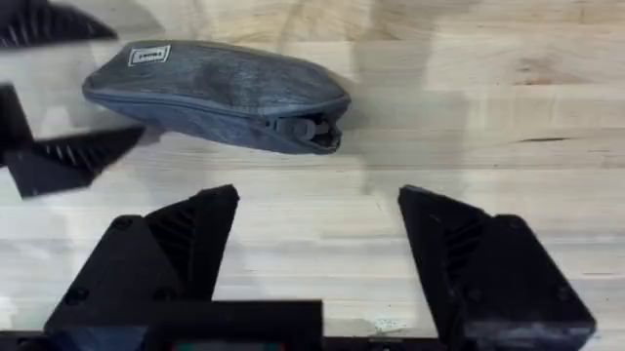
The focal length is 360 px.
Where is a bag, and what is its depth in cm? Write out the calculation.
Pixel: (235, 96)
Endpoints: (100, 68), (340, 116)
Apparent size = sqrt((340 - 100)**2 + (116 - 68)**2) = 245 px
Real size ~ 22.0 cm
Distance = focal length * real size / apparent size = 360 * 22.0 / 245 = 32.3 cm
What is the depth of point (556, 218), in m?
0.409
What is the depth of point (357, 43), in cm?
35.3
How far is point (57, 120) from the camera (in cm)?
39.7
